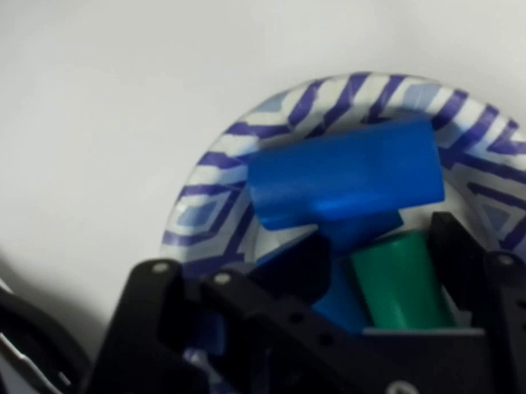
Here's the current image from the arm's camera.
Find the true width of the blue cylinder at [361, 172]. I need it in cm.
About 2.8 cm.
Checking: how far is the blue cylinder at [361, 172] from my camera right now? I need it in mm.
About 132 mm.
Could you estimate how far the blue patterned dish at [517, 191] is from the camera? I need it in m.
About 0.140 m.
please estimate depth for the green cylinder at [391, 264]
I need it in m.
About 0.143 m.
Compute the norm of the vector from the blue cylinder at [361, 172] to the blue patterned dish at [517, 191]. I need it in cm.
About 5.4 cm.
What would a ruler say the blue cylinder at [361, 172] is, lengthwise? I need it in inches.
About 2.4 in.
